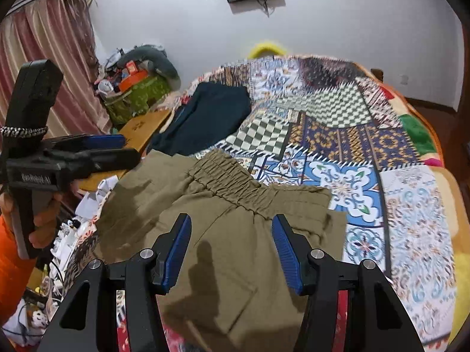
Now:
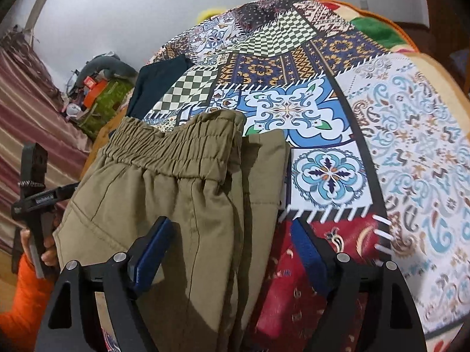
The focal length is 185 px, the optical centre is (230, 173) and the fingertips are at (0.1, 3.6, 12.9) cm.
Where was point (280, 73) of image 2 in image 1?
[337, 149]
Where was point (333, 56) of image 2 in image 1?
[380, 150]
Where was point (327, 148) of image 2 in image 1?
[364, 228]
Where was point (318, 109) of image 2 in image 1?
[363, 195]
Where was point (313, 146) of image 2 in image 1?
[357, 224]
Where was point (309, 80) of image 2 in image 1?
[358, 165]
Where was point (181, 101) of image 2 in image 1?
[253, 144]
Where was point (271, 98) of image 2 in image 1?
[331, 174]
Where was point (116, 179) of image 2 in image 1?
[224, 215]
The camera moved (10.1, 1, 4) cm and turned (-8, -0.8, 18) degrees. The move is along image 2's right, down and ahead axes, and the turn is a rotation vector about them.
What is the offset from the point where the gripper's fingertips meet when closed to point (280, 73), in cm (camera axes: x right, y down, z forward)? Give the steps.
Same point in image 1: (337, 149)
Lens distortion: too large to triangulate
Depth ≈ 26.4 cm
Right of the camera ≈ 8.3 cm
Down from the camera ≈ -16.5 cm
From the fingertips = (right, down, depth) − fingertips = (8.3, -16.5, 26.4) − (0.1, 3.6, 12.9) = (8.2, -20.1, 13.5) cm
Between the fingers? no
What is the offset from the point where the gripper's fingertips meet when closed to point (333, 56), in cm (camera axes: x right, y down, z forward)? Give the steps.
Same point in image 1: (380, 150)
Lens distortion: too large to triangulate
Depth ≈ 20.0 cm
Right of the camera ≈ 15.1 cm
Down from the camera ≈ -17.3 cm
From the fingertips = (right, down, depth) − fingertips = (15.1, -17.3, 20.0) − (0.1, 3.6, 12.9) = (15.0, -20.9, 7.1) cm
Between the fingers? no
